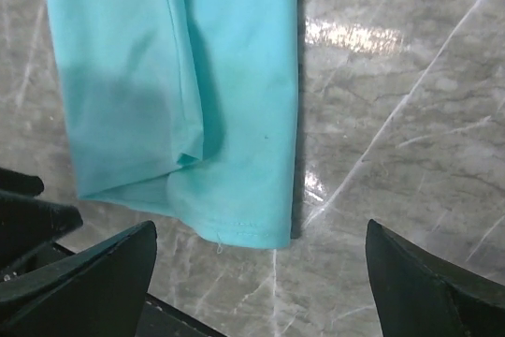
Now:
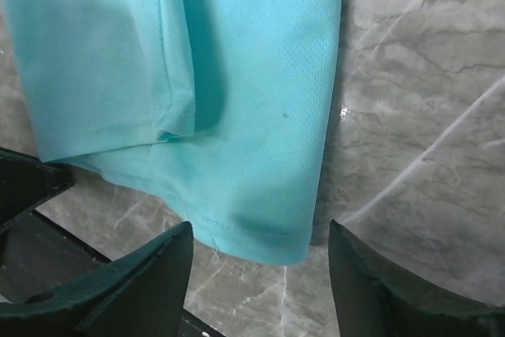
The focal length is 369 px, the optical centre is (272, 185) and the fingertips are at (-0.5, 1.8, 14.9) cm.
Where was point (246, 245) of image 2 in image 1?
[242, 235]
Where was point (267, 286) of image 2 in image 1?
[261, 281]
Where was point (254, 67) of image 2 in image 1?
[243, 109]
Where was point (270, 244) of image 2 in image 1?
[260, 232]
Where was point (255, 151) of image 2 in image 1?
[247, 165]
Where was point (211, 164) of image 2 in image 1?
[215, 180]
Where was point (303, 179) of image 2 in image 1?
[281, 181]
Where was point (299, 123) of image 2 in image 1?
[276, 141]
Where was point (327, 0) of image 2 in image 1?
[288, 62]
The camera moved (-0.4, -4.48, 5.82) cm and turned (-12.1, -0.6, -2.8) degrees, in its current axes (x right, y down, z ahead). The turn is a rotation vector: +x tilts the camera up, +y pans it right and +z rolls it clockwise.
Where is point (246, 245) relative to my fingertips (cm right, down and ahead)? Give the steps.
Match in image 1: (242, 235)
Lens distortion: small
Without the rotation = (242, 235) rotated by (12.1, 0.6, 2.8) degrees = (246, 155)
Parallax in y = 155 - 245 = -90 px
Pixels from centre = 155 - 185 = -30 px
Depth = (focal length * move down - pixels from centre * move ahead) / parallax = (369 * (-4.48) - (-30) * 5.82) / (-90) = (-1653.12 - (-174.6)) / (-90) = -1478.52 / (-90) = 16.4 cm
Right of the camera = (x - centre x) * depth / focal length = (246 - 272) * 16.4 / 369 = -1.2 cm
Down from the camera = (y - centre y) * depth / focal length = (245 - 185) * 16.4 / 369 = 2.7 cm
From the fingertips = (right, down, depth) - fingertips = (-1.2, 2.7, 16.4) - (-0.5, 1.8, 14.9) = (-0.7, 0.9, 1.5) cm
Is that point where the fingertips would close? maybe
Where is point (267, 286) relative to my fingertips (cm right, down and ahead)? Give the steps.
Match in image 1: (261, 281)
Lens distortion: small
Without the rotation = (261, 281) rotated by (12.1, 0.6, 2.8) degrees = (263, 200)
Parallax in y = 200 - 286 = -86 px
Pixels from centre = 200 - 185 = 15 px
Depth = (focal length * move down - pixels from centre * move ahead) / parallax = (369 * (-4.48) - 15 * 5.82) / (-86) = (-1653.12 - 87.3) / (-86) = -1740.42 / (-86) = 20.2 cm
Right of the camera = (x - centre x) * depth / focal length = (267 - 272) * 20.2 / 369 = -0.3 cm
Down from the camera = (y - centre y) * depth / focal length = (286 - 185) * 20.2 / 369 = 5.5 cm
From the fingertips = (right, down, depth) - fingertips = (-0.3, 5.5, 20.2) - (-0.5, 1.8, 14.9) = (0.2, 3.7, 5.3) cm
Is that point where the fingertips would close? no
